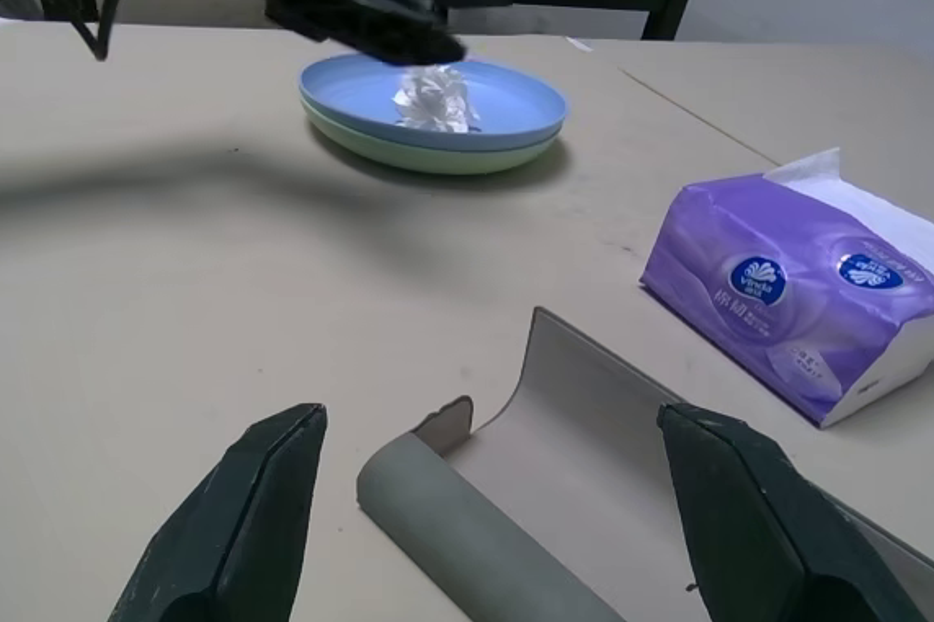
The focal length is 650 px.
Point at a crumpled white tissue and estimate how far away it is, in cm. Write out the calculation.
Location: (435, 95)
Endpoints: (394, 99), (467, 99)
Span in the image = 467 − 394 = 73 px
Real span ≈ 4.9 cm
Distance = focal length × real span / span in the image = 650 × 4.9 / 73 = 43.6 cm
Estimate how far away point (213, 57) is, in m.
0.52
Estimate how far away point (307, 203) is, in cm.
36.7
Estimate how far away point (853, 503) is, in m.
0.25
